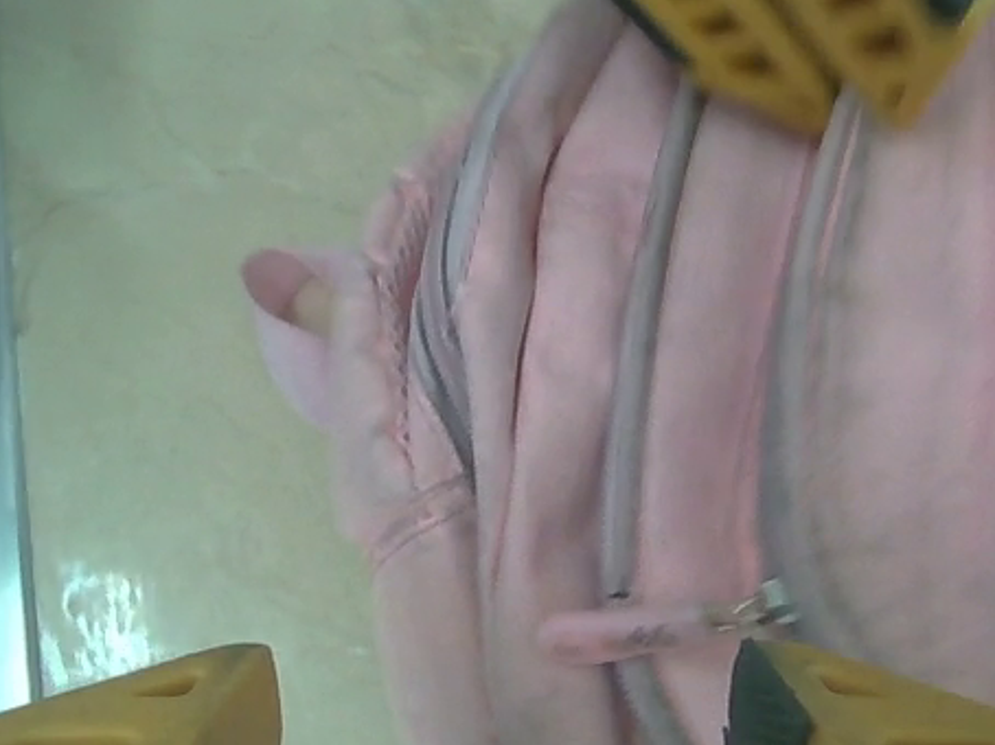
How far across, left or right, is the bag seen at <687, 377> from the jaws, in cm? 3.2cm right, more or less.
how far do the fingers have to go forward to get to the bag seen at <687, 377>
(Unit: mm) Roughly 71mm ahead of the tips.
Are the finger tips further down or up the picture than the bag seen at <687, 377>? The finger tips are further down in the picture.
